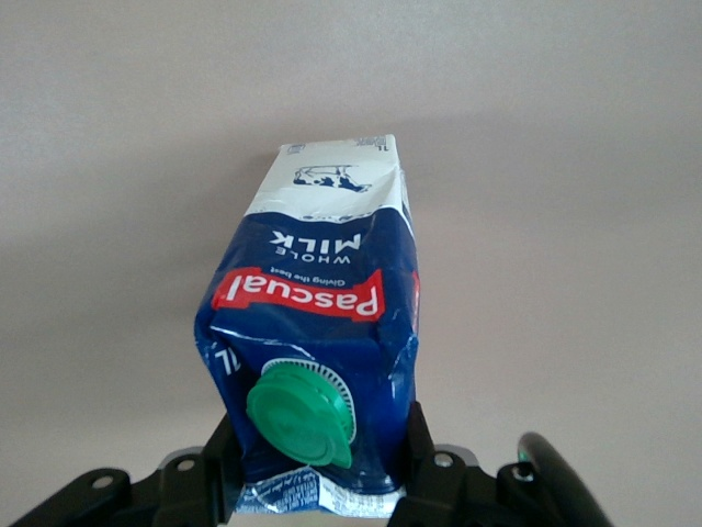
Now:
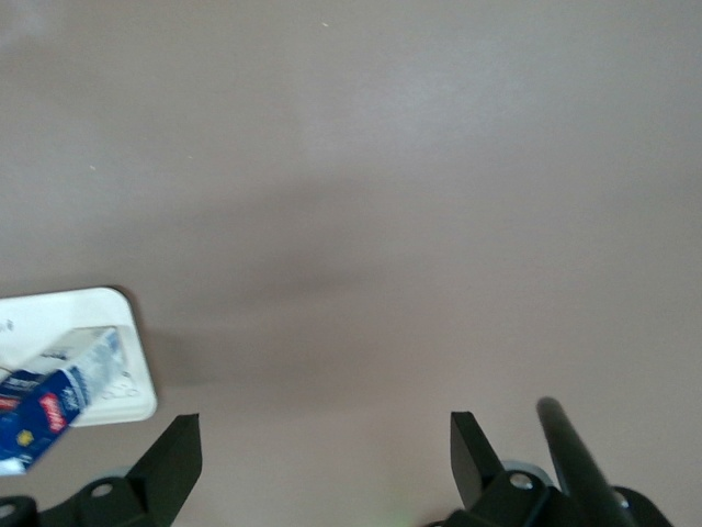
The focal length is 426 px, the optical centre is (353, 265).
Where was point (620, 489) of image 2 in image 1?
on the gripper
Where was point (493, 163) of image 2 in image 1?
[391, 71]
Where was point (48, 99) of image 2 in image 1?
out of view
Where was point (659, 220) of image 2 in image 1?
[637, 160]
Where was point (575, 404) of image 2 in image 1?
[514, 408]
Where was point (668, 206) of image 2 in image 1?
[651, 140]
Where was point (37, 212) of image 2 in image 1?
out of view
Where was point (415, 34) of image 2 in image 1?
out of view
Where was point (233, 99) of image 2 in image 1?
out of view
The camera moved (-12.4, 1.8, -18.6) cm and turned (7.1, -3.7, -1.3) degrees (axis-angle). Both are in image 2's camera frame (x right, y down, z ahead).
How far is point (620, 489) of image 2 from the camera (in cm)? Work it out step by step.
Match in image 1: it moves with the camera, so can't triangulate
Depth ≈ 9.8 cm
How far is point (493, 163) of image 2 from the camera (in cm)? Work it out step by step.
Match in image 1: (391, 71)
Lens distortion: small
Without the rotation = (391, 71) rotated by (-7.1, 3.7, 1.3) degrees = (420, 132)
Disparity in x = 420 - 493 = -73 px
Pixels from centre = 420 - 353 = 67 px
Depth = (focal length * move right - pixels from centre * move ahead) / disparity = (426 * (-12.4) - 67 * (-18.6)) / (-73) = (-5282.4 - (-1246.2)) / (-73) = -4036.2 / (-73) = 55.3 cm
